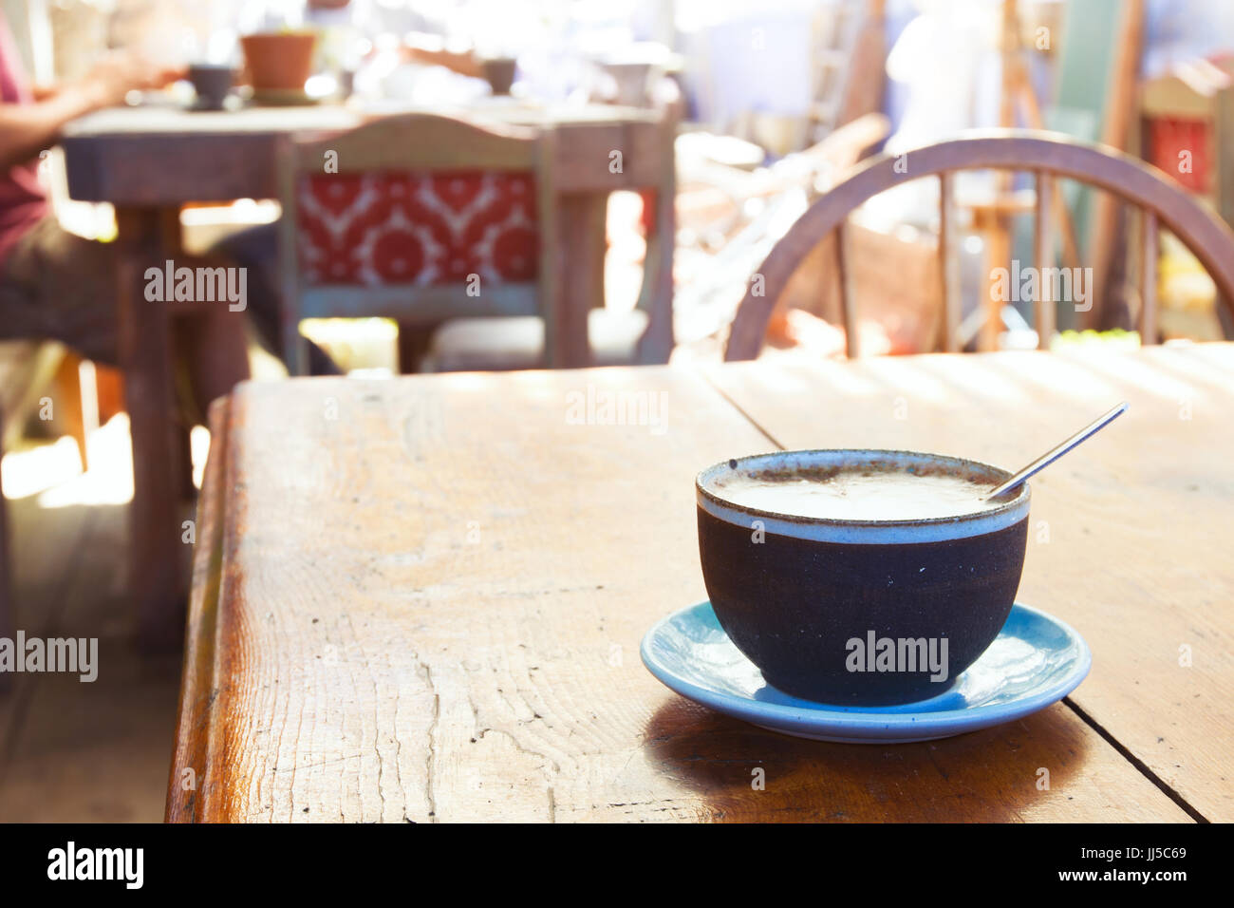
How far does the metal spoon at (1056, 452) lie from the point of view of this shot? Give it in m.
0.782 meters
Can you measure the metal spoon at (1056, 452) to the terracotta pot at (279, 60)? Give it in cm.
272.7 centimeters
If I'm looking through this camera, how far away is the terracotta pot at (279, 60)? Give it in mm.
3348 millimeters
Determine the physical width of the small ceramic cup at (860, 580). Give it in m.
0.108 meters
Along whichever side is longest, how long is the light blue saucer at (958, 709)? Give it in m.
0.158 meters
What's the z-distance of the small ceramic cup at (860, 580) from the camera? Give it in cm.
72.8 centimeters
